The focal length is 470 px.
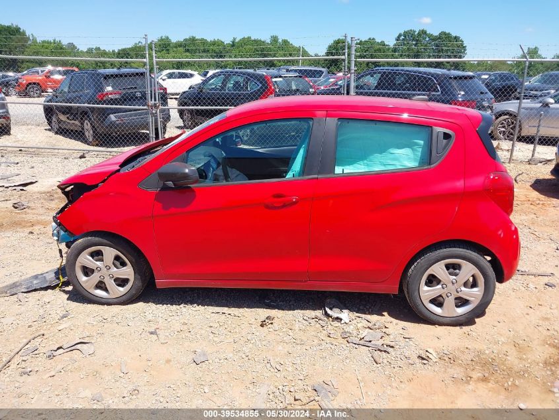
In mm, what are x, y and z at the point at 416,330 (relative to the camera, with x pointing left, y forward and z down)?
(-1112, 3784, 975)

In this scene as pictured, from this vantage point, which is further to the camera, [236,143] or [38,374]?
[236,143]

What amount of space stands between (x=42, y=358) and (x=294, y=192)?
89.0 inches

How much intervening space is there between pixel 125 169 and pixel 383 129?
226 cm

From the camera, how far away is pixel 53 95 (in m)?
12.3

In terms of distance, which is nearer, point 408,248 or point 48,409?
point 48,409

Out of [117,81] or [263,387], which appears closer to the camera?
[263,387]

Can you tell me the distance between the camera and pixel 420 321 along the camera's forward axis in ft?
12.8

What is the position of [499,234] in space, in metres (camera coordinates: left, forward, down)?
(-1.68, 3.58, 0.19)

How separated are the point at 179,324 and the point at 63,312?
1066mm

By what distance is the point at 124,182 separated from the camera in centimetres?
389

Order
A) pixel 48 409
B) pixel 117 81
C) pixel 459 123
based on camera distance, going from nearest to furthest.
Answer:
1. pixel 48 409
2. pixel 459 123
3. pixel 117 81

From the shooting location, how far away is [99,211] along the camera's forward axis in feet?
12.8

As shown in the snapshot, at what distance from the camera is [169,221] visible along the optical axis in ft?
12.5

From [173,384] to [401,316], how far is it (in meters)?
1.97

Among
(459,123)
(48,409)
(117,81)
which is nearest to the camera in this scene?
(48,409)

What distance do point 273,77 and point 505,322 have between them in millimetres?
9982

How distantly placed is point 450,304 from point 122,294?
276 cm

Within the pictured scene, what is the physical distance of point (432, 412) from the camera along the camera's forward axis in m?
2.96

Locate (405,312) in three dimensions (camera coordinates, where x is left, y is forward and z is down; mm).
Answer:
(-1092, 4071, 888)

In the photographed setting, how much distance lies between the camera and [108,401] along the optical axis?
120 inches

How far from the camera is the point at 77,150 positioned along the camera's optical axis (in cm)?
1071

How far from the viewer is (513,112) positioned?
1125 cm
